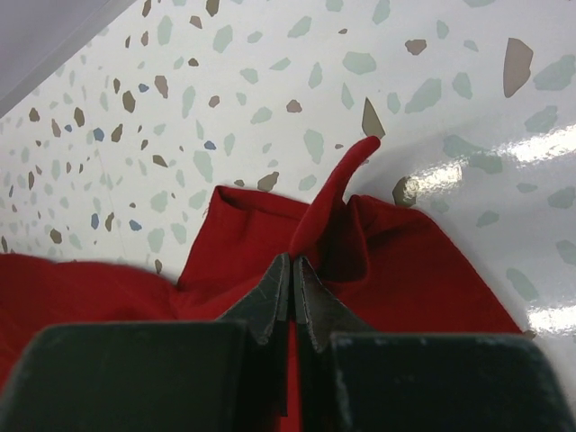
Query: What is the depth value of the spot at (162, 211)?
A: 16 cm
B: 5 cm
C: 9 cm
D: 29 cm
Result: D
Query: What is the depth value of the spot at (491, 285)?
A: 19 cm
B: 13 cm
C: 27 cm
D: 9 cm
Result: A
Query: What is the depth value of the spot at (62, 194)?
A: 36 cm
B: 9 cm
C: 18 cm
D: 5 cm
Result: A
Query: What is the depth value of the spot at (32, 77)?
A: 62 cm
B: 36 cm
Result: B
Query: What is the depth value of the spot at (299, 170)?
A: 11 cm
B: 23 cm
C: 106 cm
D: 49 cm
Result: B
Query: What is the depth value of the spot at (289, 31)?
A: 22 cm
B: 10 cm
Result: A
